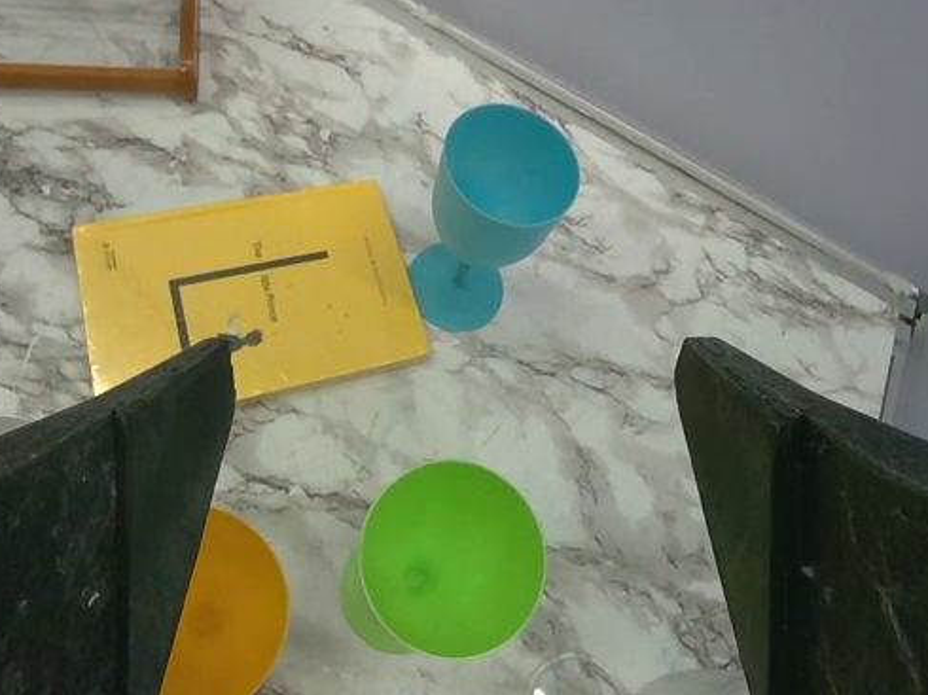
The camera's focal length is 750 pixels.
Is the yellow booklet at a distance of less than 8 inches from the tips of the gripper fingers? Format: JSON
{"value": false}
